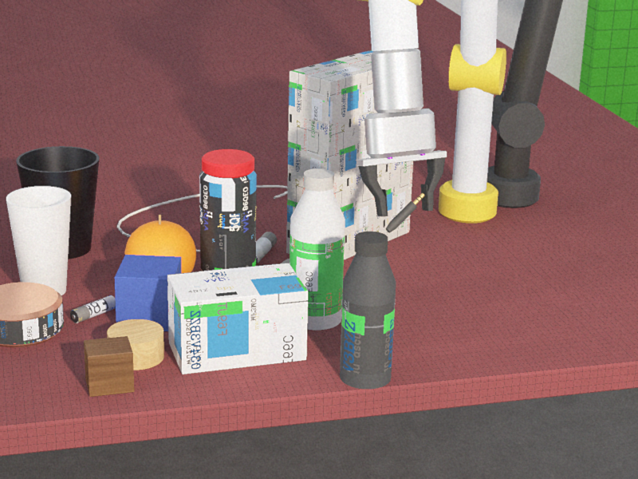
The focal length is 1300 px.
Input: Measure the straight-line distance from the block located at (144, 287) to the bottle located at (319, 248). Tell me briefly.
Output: roughly 0.18 m
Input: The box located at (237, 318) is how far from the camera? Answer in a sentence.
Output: It's roughly 1.22 m from the lens.
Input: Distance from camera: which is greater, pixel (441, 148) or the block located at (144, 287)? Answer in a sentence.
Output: Pixel (441, 148) sits farther back.
